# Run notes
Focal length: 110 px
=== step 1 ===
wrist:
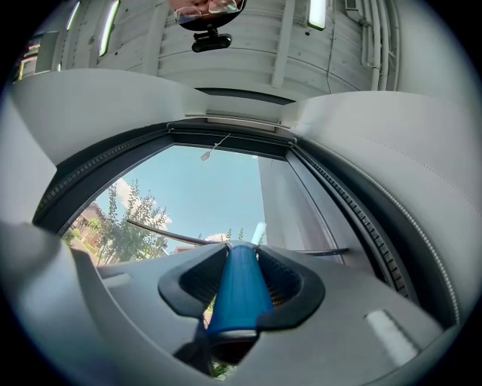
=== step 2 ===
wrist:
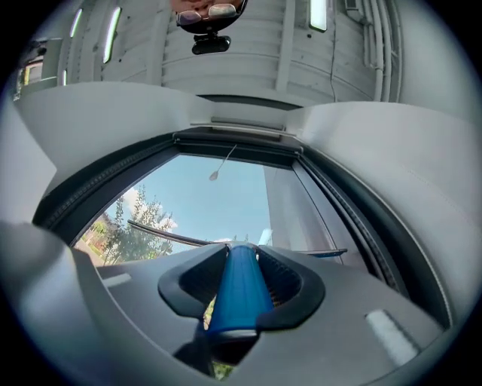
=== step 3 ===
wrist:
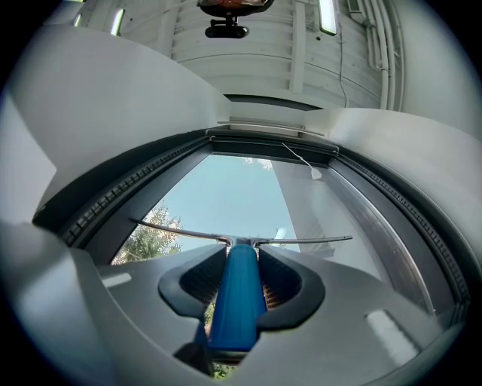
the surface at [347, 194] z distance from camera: 39.4 cm
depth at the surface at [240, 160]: 53.4 cm
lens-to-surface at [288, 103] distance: 102.8 cm
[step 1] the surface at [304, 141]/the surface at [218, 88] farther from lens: the surface at [218, 88]
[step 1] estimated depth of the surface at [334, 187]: 23.4 cm
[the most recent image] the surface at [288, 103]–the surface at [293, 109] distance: 13.3 cm
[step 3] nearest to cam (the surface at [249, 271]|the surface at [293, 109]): the surface at [249, 271]
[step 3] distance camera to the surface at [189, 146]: 34.2 cm
